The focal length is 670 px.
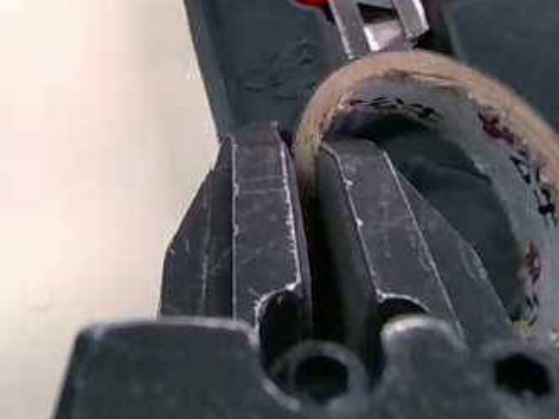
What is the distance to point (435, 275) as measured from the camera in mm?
67

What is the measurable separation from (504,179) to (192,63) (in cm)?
8.0

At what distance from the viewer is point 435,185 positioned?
12.4cm

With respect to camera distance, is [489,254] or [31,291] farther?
[31,291]

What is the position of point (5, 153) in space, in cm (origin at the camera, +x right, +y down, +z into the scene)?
(-6.6, -1.3, 15.9)

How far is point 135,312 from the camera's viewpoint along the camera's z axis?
0.489 feet

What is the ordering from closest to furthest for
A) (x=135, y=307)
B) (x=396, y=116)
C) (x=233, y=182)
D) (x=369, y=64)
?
(x=233, y=182), (x=369, y=64), (x=396, y=116), (x=135, y=307)

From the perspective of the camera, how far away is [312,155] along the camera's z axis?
0.307 ft

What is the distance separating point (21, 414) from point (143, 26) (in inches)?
3.73

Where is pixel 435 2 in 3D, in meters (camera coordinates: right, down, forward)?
(0.033, -0.044, 0.141)

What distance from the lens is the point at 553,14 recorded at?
0.133m

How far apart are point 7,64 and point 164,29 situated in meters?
0.041

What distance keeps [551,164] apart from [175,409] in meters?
0.076

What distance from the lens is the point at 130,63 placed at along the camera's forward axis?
0.163 m

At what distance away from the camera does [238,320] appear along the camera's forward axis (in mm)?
62

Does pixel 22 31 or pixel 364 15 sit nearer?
pixel 364 15

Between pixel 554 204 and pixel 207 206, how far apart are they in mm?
58

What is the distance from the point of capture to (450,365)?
52 millimetres

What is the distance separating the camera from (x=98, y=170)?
15.7 centimetres

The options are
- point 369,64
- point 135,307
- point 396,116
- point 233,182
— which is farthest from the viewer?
point 135,307

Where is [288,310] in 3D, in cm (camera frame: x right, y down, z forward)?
(0.1, 0.9, 6.5)

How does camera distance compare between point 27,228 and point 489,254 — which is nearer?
point 489,254

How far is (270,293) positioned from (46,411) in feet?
0.333
